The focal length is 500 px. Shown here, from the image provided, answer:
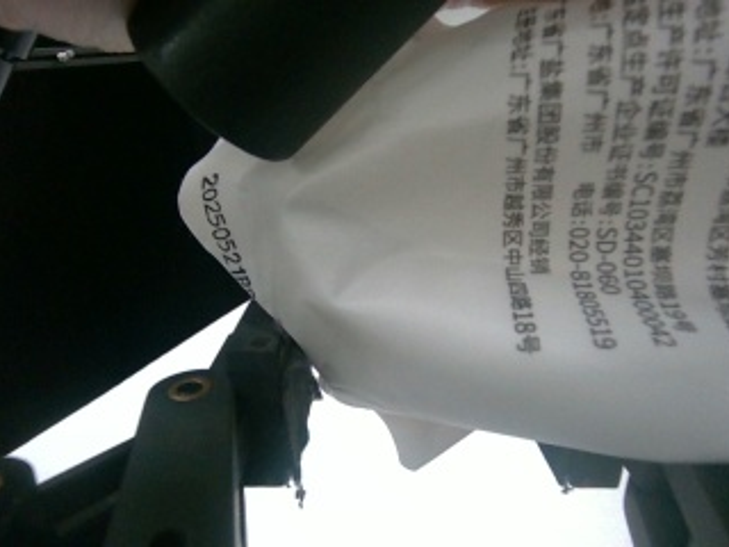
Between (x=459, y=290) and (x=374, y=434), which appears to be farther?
(x=374, y=434)

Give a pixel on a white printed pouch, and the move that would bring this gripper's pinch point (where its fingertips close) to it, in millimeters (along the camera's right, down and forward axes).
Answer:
(570, 229), offset (14, -11, -56)

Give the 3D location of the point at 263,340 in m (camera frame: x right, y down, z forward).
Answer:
(-0.017, 0.011, 0.082)

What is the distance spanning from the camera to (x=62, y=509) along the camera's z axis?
62 millimetres

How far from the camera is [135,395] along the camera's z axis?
0.390 meters

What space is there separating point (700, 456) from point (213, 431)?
60 millimetres

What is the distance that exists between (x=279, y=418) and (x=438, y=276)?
0.034 m

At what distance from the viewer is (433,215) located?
64mm

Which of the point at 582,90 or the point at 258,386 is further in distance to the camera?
the point at 258,386

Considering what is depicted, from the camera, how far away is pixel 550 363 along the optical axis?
6.0 cm

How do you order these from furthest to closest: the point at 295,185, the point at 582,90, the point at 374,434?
the point at 374,434, the point at 295,185, the point at 582,90

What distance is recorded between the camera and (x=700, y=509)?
5.5cm

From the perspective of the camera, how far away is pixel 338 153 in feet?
0.225

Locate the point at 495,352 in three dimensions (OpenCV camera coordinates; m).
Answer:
(0.017, 0.010, 0.063)

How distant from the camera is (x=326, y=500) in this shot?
0.821ft

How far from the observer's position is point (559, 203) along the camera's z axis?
0.056 metres

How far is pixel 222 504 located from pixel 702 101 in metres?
0.065

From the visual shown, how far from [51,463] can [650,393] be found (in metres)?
0.383
